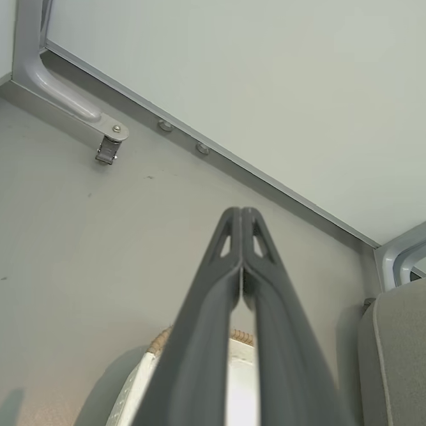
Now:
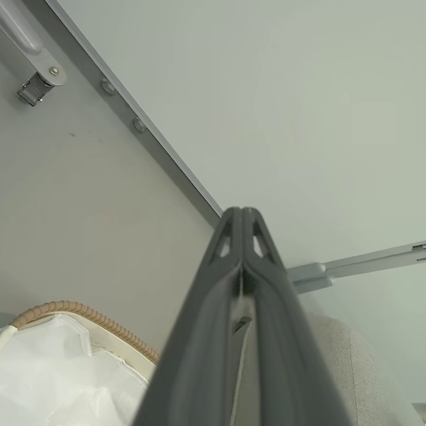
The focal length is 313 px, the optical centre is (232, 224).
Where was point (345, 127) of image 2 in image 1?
[406, 62]
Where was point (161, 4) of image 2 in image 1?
[182, 30]
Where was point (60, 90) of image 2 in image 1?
[127, 143]
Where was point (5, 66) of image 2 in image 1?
[80, 141]
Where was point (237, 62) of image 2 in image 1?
[269, 48]
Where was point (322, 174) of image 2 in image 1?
[398, 122]
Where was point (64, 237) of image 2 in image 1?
[170, 268]
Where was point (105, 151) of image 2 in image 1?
[180, 181]
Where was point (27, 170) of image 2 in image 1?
[123, 220]
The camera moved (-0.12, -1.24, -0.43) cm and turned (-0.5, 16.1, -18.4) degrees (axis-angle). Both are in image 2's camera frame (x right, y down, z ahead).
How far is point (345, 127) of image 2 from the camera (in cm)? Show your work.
Match in image 1: (406, 62)
Lens distortion: too large to triangulate
Depth ≈ 64.9 cm
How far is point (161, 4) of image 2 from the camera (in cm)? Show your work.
Match in image 1: (182, 30)
Lens distortion: too large to triangulate
Depth ≈ 57.0 cm
